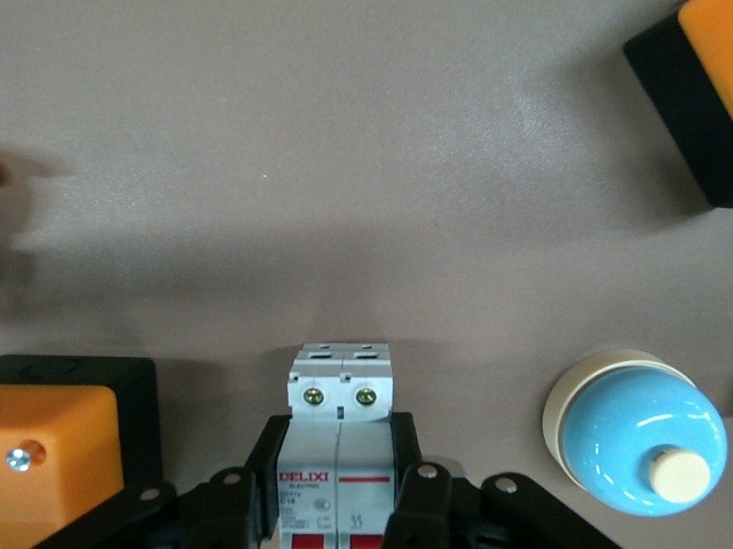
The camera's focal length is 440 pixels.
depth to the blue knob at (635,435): 158 mm.
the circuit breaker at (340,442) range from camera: 140 mm.
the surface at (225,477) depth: 115 mm.
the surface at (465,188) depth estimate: 177 mm.
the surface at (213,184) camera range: 177 mm.
